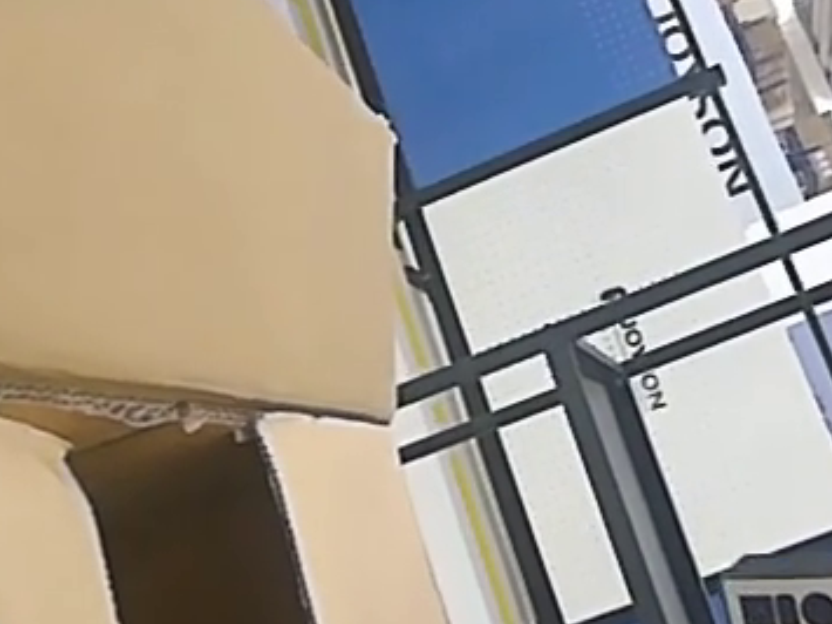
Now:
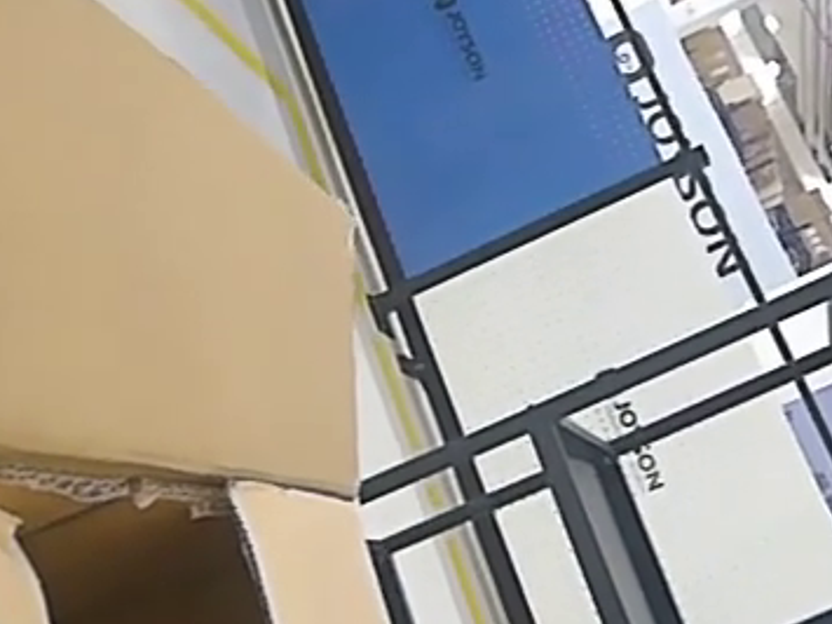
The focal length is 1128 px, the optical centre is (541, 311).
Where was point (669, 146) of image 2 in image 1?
[684, 62]
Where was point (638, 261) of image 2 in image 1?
[649, 179]
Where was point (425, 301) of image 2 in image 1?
[433, 212]
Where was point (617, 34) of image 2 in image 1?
out of view
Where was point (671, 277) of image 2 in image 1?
[681, 197]
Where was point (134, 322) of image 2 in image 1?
[185, 243]
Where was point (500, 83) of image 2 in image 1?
out of view
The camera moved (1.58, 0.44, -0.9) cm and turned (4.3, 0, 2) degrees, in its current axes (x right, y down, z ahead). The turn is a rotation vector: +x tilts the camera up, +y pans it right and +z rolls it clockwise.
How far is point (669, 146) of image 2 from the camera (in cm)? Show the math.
Match in image 1: (684, 62)
Lens distortion: small
With the camera's turn undone = (684, 62) rotated by (-4.3, 0, -2) degrees = (675, 145)
Disparity in x = 675 - 669 = 6 px, too small to triangulate
Estimated depth ≈ 336.6 cm
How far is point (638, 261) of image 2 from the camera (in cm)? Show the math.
Match in image 1: (649, 179)
Lens distortion: small
With the camera's turn undone = (649, 179) rotated by (-4.3, 0, -2) degrees = (645, 261)
Disparity in x = 645 - 638 = 7 px, too small to triangulate
Estimated depth ≈ 329.8 cm
